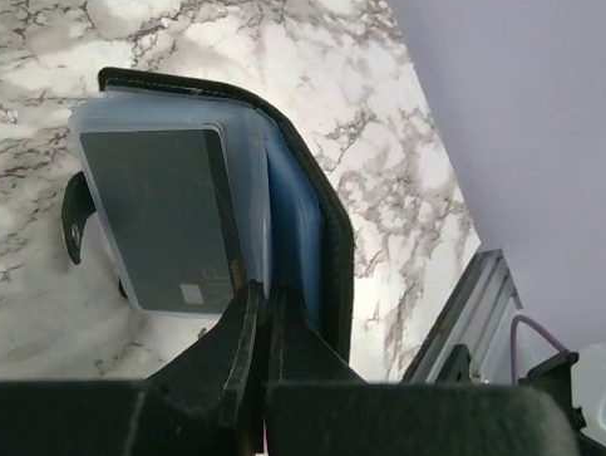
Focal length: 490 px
Query: Find the distance between point 502,195 and the camera. I need it in centimeters.
Result: 63.4 centimetres.
Query: Is point 151,230 located more distant from the camera compared to point 566,35?
Result: Nope.
Query: the depth at point 213,387, in centimeters?
Result: 7.2 centimetres.
Query: Point 212,238 is how far from the camera, in centimeters?
Result: 18.8 centimetres.
Query: Please determine whether point 24,224 is closer to the camera than point 520,184.
Result: Yep.
Query: Please estimate how far point 502,195 lies from point 24,224. I need it in centimeters.
Result: 57.0 centimetres.
